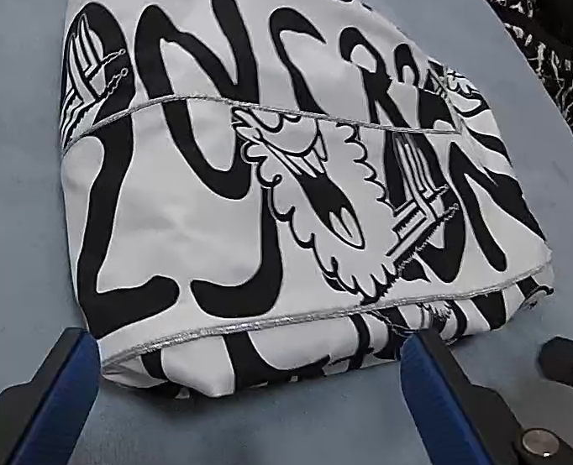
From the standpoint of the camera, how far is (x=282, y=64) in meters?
0.274

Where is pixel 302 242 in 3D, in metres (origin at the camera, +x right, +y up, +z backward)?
(0.007, -0.004, -0.228)

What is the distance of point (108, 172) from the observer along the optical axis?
0.210 metres

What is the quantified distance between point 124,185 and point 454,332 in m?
0.176

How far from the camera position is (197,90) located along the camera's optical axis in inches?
9.33

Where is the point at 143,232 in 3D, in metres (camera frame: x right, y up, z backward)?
(-0.057, 0.000, -0.200)

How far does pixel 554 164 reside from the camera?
40.7 centimetres

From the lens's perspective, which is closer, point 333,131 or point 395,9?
point 333,131

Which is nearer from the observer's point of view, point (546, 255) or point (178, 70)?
point (178, 70)

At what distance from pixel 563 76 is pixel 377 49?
0.696m

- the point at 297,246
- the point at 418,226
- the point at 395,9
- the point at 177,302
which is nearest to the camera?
the point at 177,302

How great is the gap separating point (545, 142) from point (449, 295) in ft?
0.798

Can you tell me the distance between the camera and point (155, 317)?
0.594 feet

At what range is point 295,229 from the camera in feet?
0.752

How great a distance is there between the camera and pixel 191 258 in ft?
0.647

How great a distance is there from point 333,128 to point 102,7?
141mm

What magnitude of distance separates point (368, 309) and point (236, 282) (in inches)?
2.56

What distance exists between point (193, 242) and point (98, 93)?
0.300ft

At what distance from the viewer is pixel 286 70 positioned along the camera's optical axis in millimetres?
272

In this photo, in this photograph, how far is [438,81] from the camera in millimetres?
361

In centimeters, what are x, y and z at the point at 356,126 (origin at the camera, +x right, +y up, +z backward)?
(4.0, 6.0, -28.8)

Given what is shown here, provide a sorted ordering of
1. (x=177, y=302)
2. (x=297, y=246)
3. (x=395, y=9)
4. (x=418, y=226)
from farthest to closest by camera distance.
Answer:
1. (x=395, y=9)
2. (x=418, y=226)
3. (x=297, y=246)
4. (x=177, y=302)

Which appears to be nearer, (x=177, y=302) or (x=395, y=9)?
(x=177, y=302)
